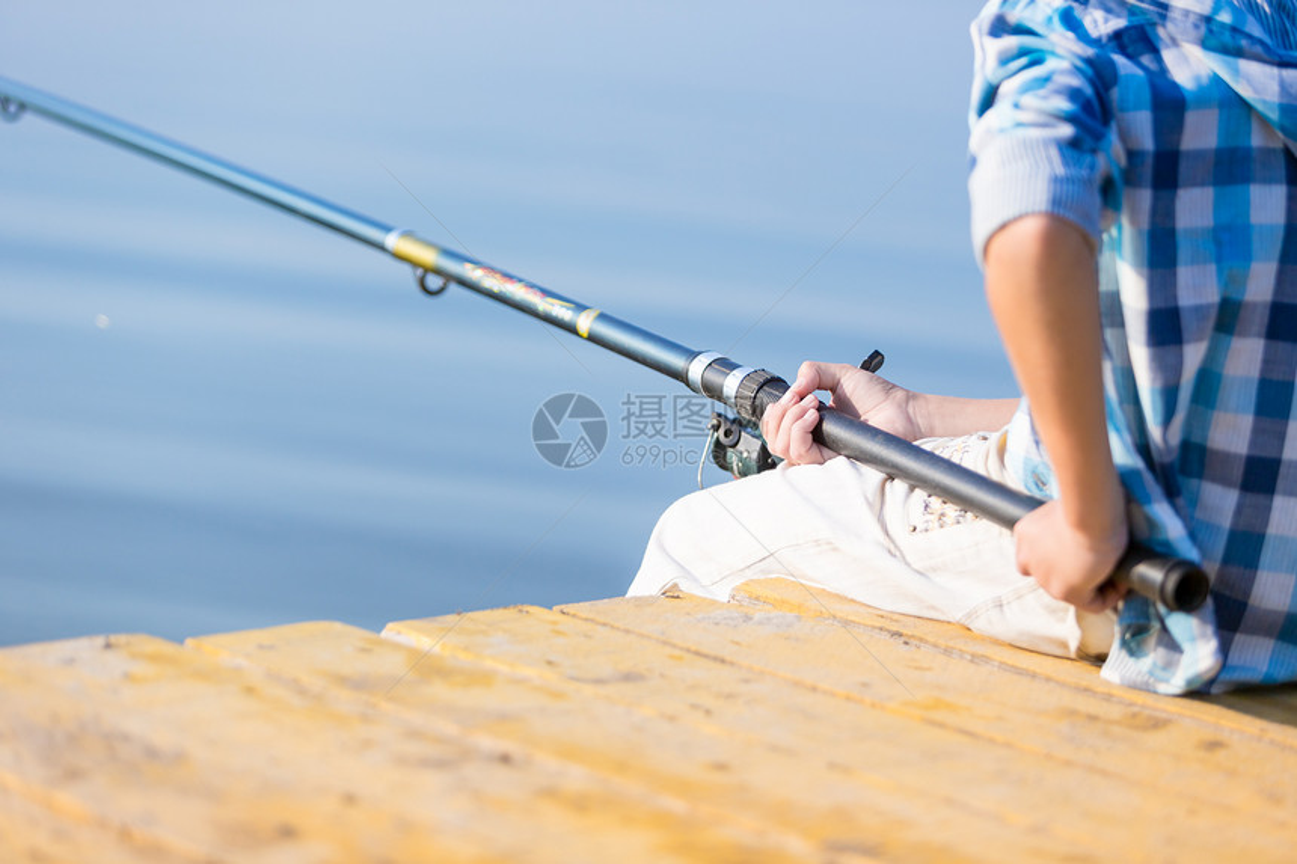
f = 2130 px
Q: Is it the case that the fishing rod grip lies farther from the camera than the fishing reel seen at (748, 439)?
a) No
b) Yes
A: a)
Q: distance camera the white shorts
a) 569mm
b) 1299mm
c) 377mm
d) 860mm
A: b)
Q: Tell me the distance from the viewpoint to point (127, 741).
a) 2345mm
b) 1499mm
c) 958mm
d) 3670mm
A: c)
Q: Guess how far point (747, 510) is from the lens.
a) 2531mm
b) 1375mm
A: b)
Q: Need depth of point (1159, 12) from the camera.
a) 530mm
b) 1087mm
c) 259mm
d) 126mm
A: b)
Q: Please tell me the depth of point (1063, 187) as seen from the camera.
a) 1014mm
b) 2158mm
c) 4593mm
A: a)
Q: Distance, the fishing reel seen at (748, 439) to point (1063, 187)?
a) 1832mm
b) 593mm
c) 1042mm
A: b)
